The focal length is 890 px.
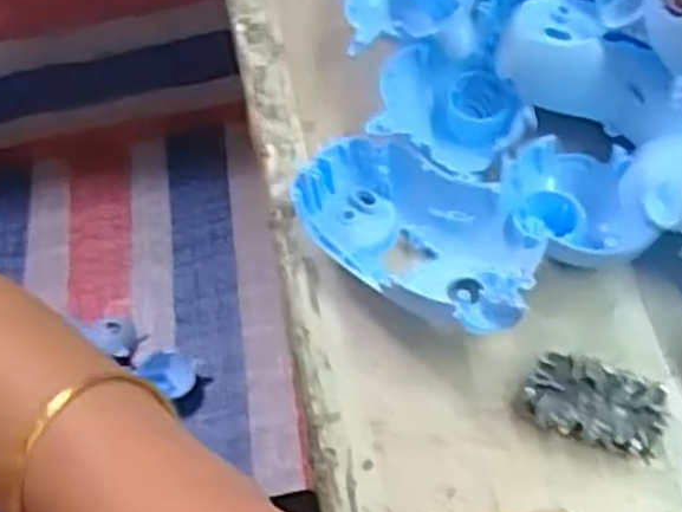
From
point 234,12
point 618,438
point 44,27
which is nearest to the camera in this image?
point 618,438

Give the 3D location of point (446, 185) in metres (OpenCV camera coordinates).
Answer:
(0.048, -0.032, 0.402)

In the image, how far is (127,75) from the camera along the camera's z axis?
1338 mm

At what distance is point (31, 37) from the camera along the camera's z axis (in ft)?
4.183

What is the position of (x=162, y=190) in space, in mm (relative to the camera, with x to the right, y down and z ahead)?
(-271, -99, 1378)

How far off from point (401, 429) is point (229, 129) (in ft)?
3.619

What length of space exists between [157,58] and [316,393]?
3.404 feet

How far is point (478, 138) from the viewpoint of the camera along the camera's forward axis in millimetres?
427

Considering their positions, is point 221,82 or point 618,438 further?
point 221,82

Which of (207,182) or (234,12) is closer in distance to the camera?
(234,12)

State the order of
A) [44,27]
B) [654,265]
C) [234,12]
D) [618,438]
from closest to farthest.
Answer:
[618,438] < [654,265] < [234,12] < [44,27]

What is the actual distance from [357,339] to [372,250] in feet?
0.144

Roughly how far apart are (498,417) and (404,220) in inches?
3.97

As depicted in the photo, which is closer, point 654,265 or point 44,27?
point 654,265

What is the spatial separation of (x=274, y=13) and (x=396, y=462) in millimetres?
277

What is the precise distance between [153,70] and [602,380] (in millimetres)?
1110

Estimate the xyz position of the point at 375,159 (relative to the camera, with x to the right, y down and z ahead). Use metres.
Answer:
(0.016, -0.045, 0.414)

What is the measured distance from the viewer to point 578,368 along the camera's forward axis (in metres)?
0.354

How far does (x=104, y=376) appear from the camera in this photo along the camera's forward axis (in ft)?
0.935

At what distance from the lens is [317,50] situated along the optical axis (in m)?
0.480

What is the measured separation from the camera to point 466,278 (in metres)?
0.383

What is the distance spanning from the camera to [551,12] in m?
0.408

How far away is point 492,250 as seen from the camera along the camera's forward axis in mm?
386
